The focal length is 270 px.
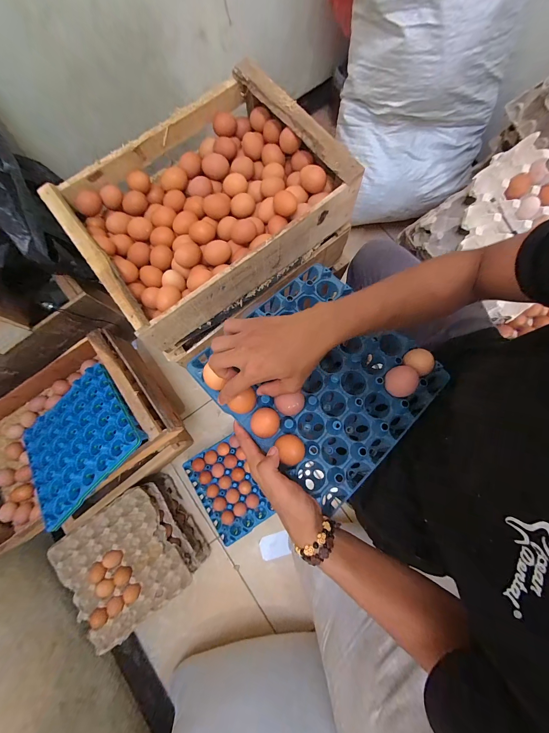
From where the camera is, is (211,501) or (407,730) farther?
(211,501)

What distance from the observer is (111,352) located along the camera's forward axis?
712 millimetres

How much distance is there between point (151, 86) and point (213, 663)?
1.699m

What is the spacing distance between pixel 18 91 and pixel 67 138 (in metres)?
0.113

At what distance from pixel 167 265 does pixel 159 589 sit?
82.7cm

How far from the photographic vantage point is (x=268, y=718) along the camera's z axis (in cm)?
62.0

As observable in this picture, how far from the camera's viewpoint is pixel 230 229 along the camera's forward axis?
0.523 m

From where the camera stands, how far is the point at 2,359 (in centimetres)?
75.7

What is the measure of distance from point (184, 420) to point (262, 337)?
0.794m

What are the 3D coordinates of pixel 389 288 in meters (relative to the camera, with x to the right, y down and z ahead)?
(0.134, -0.091, 0.317)

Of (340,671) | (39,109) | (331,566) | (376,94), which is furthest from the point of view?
(376,94)

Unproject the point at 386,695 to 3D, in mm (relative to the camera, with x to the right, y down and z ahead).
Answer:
(199, 583, 482)

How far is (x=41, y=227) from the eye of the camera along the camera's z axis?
24.83 inches

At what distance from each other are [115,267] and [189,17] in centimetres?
83.8

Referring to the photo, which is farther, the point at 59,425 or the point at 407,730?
the point at 59,425

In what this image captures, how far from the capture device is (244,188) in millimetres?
571

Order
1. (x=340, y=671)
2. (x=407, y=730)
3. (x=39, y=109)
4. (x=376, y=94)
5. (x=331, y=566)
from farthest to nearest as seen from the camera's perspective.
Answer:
(x=376, y=94) > (x=39, y=109) > (x=340, y=671) > (x=407, y=730) > (x=331, y=566)

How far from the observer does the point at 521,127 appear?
615mm

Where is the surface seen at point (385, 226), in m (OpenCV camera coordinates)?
(0.438, -0.554, 1.076)

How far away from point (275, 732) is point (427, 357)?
865 millimetres

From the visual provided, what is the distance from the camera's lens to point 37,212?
2.047ft

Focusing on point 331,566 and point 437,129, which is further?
point 437,129

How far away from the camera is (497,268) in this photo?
0.299 meters
